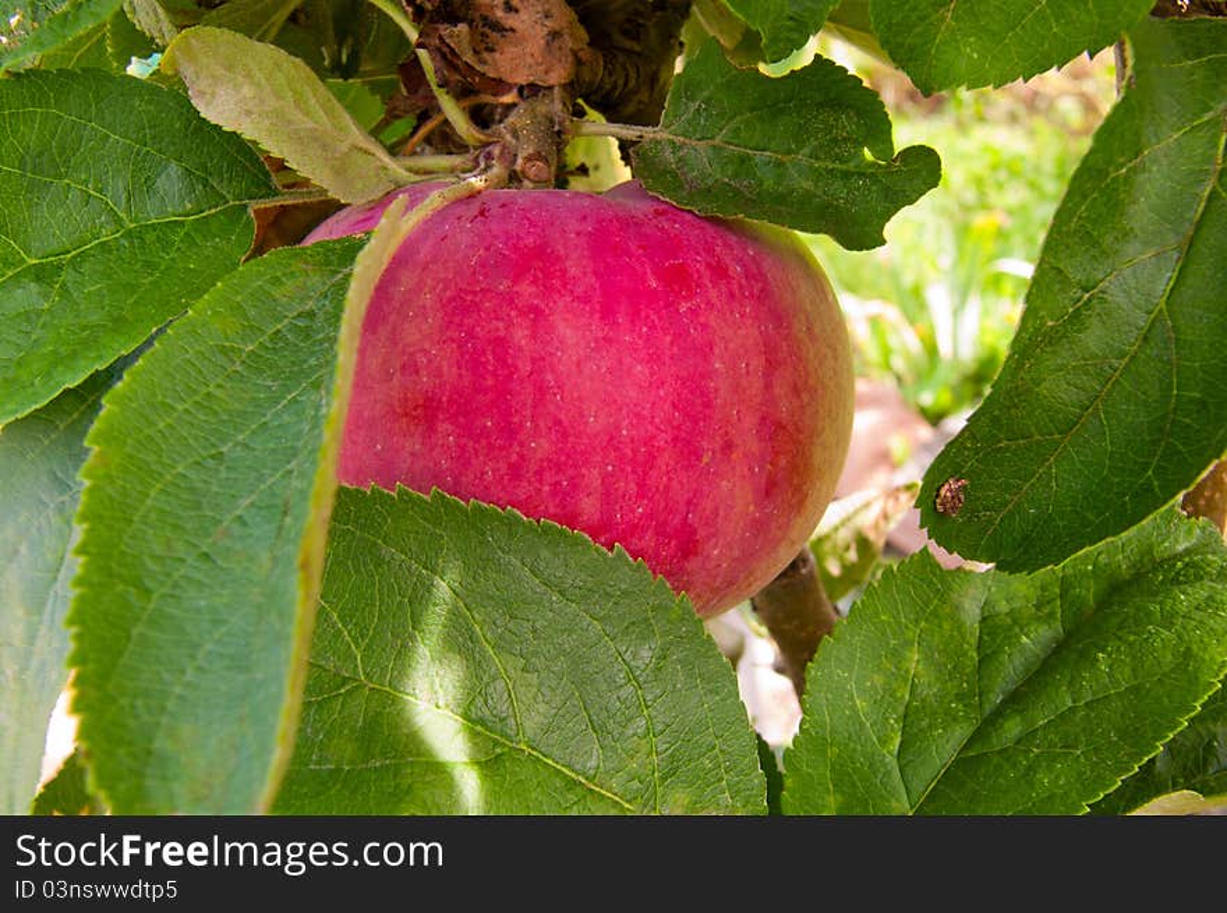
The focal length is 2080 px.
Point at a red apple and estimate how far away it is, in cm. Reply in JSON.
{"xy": [610, 375], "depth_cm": 27.4}
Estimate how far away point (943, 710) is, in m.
0.292
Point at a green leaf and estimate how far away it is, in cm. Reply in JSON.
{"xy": [211, 541], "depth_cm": 23.0}
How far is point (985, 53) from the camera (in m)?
0.263
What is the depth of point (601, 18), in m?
0.316
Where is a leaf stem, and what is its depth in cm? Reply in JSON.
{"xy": [611, 130], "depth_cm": 30.1}
